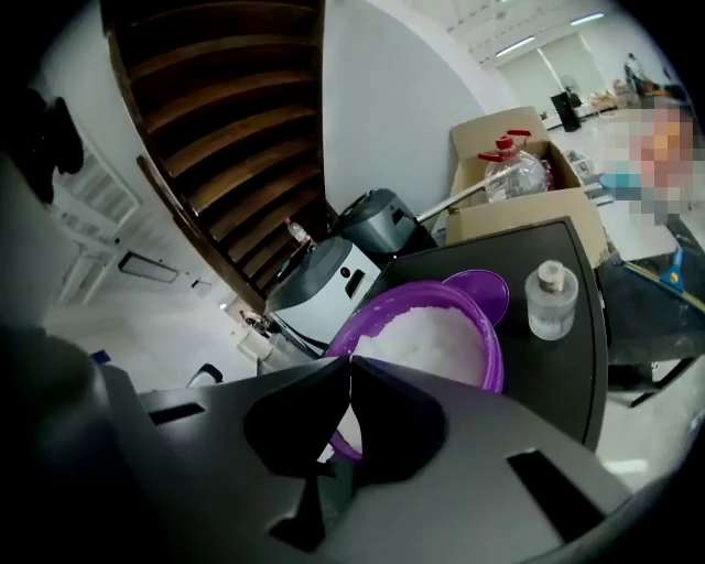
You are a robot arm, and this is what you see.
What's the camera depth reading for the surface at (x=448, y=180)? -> Approximately 103 centimeters
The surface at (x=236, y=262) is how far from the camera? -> Approximately 125 centimeters
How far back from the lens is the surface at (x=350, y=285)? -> Approximately 73 centimeters
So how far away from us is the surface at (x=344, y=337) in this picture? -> Approximately 20 centimeters
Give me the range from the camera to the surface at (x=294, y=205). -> Approximately 157 centimeters
